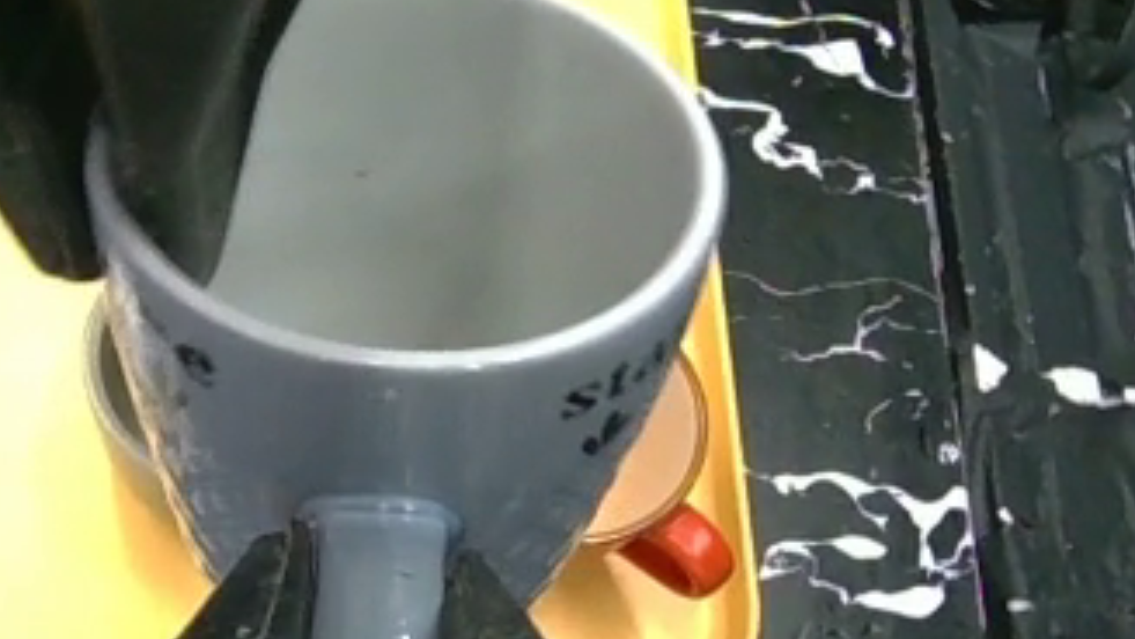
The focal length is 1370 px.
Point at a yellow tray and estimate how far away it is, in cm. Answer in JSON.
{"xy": [43, 578], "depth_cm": 34.1}
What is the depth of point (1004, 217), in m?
0.428
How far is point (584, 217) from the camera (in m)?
0.172
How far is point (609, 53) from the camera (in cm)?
16.2
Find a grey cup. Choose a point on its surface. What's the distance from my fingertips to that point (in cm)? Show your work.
Where the fingertips would meet: pixel (374, 585), depth ≈ 14.9 cm
Grey cup: pixel (421, 359), depth ≈ 12.8 cm
Forward = object depth - fingertip depth = 12.8 - 14.9 = -2.1 cm
Right of the fingertips ≈ 0.5 cm
Down from the fingertips ≈ -2.4 cm
Total distance = √(forward² + right² + down²) = √((-2.1)² + 0.5² + (-2.4)²) = 3.2 cm
